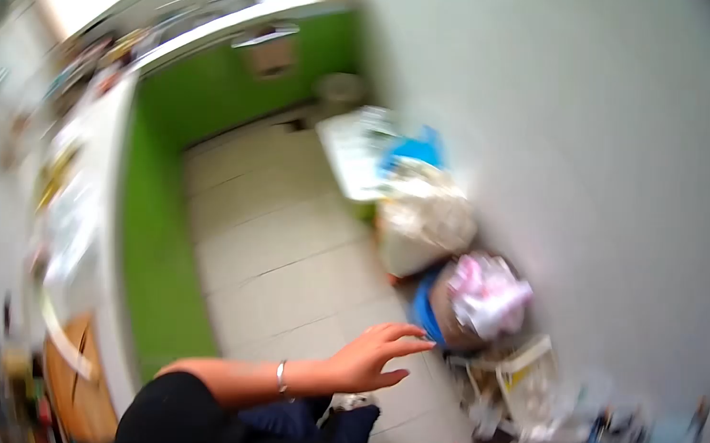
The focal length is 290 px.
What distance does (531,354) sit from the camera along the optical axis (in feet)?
2.190

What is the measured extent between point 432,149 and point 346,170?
14.38 inches

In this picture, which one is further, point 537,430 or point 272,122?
point 272,122

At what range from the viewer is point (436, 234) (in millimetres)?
835

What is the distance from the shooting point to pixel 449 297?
0.748 metres

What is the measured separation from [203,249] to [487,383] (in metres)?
1.432

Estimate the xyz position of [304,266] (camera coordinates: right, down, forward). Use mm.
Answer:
(-243, 216, 1386)

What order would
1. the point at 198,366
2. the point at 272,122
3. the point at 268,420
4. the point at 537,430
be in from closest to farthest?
the point at 198,366 < the point at 268,420 < the point at 537,430 < the point at 272,122

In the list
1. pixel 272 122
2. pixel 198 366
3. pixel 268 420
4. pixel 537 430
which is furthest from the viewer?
pixel 272 122

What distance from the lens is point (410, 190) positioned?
84.0 cm

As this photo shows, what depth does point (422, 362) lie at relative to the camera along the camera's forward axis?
3.769 ft

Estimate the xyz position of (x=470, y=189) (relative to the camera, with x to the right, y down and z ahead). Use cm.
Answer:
(37.1, -10.8, 88.9)

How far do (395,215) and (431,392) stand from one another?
0.813m

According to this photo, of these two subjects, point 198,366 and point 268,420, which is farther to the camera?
point 268,420

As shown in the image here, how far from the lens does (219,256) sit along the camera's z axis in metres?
1.352

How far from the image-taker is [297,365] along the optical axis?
32.2 centimetres

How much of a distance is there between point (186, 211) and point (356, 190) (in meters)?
0.985

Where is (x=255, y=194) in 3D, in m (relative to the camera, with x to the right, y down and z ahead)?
(-0.566, -0.160, 1.608)

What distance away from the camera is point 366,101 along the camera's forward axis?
145.0 cm

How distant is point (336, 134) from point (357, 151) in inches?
5.82

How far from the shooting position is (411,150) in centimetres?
106.2

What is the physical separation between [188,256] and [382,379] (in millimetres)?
1327

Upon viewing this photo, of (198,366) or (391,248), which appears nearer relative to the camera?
(198,366)
